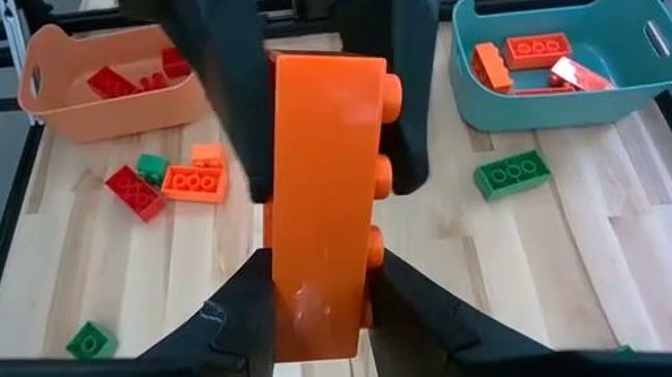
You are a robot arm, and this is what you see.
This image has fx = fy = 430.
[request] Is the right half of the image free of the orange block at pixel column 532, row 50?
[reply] no
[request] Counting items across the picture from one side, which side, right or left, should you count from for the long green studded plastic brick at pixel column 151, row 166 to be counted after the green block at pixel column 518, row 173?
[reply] right
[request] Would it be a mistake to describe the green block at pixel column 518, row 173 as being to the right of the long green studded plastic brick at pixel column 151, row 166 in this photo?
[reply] no
